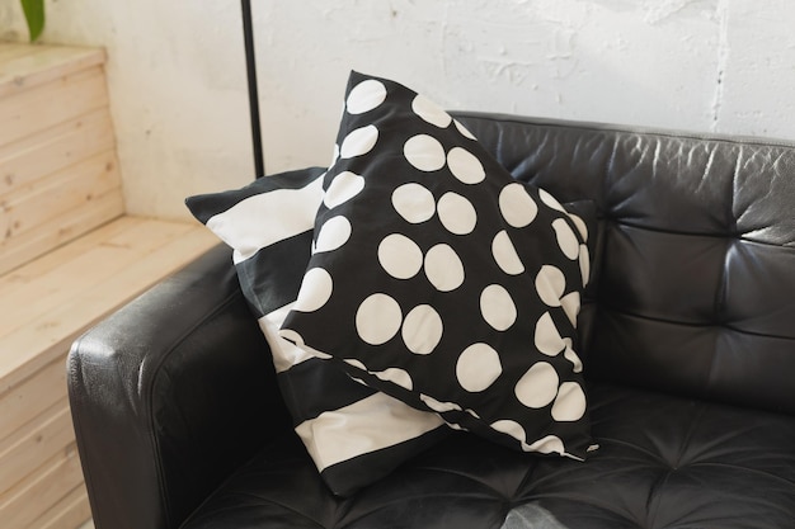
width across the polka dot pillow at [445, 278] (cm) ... 37
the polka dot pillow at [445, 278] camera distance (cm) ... 196
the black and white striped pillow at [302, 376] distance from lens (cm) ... 202
